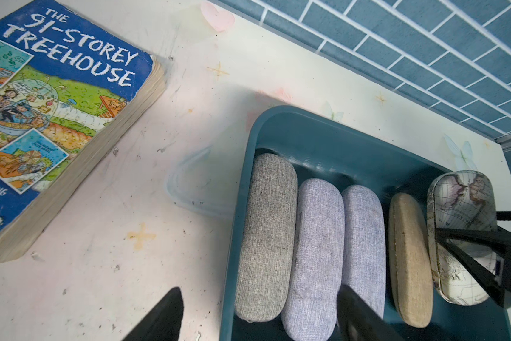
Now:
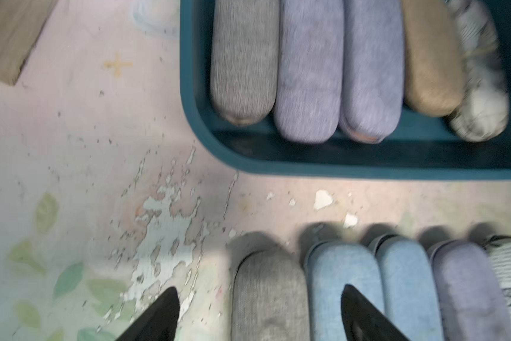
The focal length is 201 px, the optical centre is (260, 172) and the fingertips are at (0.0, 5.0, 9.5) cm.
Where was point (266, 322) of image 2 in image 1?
out of view
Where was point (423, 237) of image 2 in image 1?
out of view
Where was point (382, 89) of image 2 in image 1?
[372, 299]
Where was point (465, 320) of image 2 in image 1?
out of view
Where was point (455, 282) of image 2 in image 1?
out of view
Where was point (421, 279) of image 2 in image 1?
out of view
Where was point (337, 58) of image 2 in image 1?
[338, 268]
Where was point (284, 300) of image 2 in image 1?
out of view
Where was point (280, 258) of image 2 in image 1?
out of view
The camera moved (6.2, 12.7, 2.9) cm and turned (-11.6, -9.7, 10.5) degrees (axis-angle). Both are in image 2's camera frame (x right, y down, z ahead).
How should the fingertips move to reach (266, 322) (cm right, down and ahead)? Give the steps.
Same point in image 1: out of view, so can't triangulate
Depth by eye ≈ 14.7 cm
Right of the camera ≈ 0.5 cm
Down from the camera ≈ 10.2 cm
From the fingertips = (right, down, depth) − fingertips = (0.5, 10.2, 14.7) − (0.0, 5.0, 9.5) = (0.5, 5.2, 5.2) cm
Is that point where the fingertips would close? no
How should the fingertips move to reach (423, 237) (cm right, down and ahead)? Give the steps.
Same point in image 1: out of view, so can't triangulate
Depth by eye ≈ 21.2 cm
Right of the camera ≈ 17.3 cm
Down from the camera ≈ 6.3 cm
From the fingertips = (right, down, depth) − fingertips = (17.3, 6.3, 21.2) − (0.0, 5.0, 9.5) = (17.3, 1.3, 11.7) cm
Is that point where the fingertips would close? no
